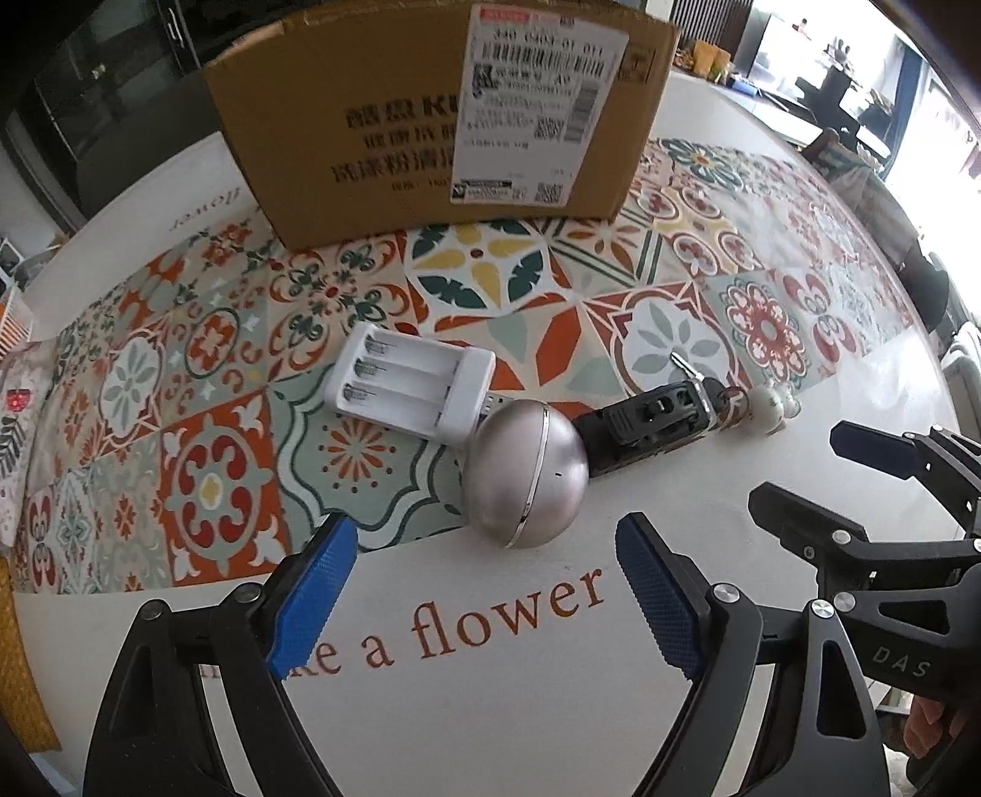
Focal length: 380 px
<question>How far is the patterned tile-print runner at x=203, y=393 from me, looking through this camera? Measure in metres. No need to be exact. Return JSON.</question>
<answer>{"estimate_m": 0.19}</answer>
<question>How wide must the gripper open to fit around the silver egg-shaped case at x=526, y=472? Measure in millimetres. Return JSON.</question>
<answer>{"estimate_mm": 51}</answer>
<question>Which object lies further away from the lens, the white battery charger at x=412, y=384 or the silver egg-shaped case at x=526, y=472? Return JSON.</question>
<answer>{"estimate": "white battery charger"}</answer>
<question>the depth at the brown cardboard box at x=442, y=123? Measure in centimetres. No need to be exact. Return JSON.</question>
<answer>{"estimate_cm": 15}</answer>
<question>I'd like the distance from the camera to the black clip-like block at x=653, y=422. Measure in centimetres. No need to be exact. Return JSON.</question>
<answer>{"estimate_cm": 14}</answer>
